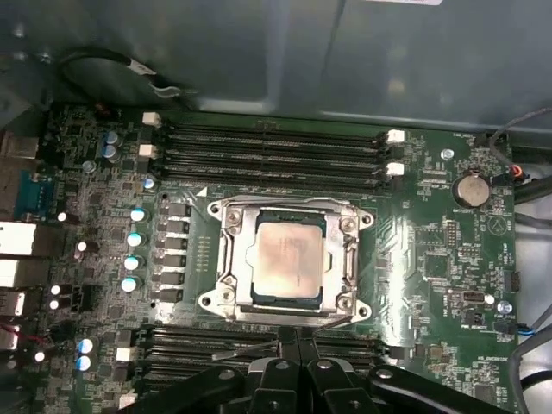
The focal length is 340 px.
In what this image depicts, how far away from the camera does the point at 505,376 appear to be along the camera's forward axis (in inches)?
7.97

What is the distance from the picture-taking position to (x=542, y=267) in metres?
0.226

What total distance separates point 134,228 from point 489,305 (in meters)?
0.222

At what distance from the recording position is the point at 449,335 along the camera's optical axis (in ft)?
0.672

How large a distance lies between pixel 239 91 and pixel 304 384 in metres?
0.161

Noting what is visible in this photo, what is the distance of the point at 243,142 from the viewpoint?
0.216 metres

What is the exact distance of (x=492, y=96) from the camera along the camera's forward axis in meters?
0.181

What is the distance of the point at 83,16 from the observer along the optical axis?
145 mm

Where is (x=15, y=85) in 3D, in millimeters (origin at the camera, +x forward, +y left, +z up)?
(158, 121, 59)

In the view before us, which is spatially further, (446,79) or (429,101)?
(429,101)

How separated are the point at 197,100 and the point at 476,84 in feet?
0.519

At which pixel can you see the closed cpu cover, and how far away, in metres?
[289,260], 0.201 metres

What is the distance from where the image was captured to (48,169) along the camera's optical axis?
213 mm

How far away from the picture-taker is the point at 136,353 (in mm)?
186

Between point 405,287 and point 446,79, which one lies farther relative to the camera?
point 405,287

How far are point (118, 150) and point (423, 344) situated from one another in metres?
0.221

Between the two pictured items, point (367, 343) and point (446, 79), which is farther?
point (367, 343)

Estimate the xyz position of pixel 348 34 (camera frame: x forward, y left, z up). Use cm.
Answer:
(14.1, -3.1, 7.4)
